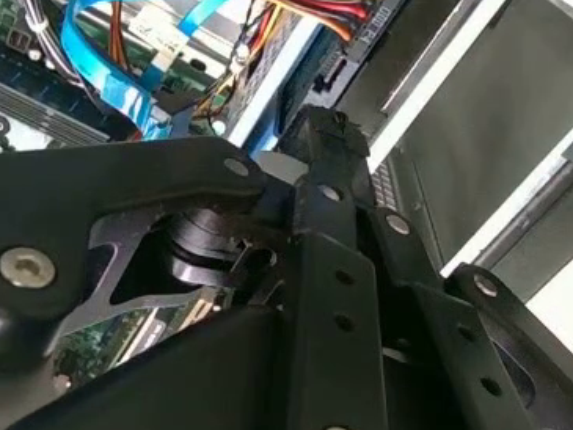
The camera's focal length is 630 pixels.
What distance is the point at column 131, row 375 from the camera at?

69 millimeters

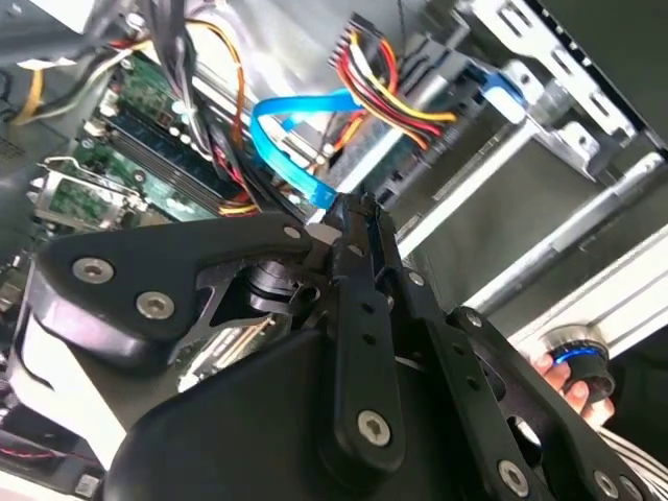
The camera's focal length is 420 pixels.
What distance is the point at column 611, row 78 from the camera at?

136 millimeters

